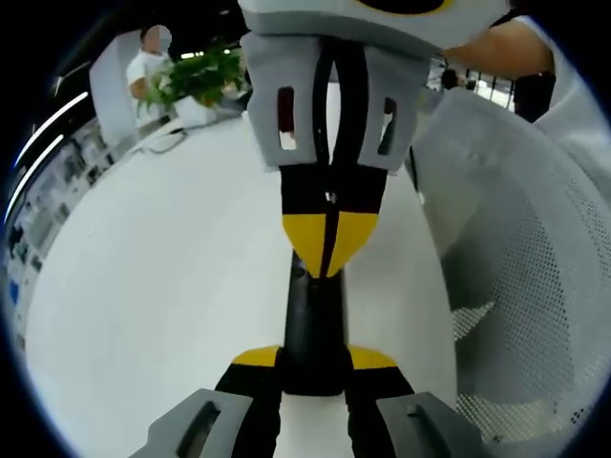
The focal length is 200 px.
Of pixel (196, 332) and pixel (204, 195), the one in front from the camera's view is pixel (196, 332).
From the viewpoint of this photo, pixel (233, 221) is 20.5cm away.
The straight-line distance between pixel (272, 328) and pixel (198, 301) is 7.2cm.
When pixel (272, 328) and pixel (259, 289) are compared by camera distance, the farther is pixel (259, 289).
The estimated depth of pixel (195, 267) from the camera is 16.9cm.
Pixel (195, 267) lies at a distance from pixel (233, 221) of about 6.5cm.
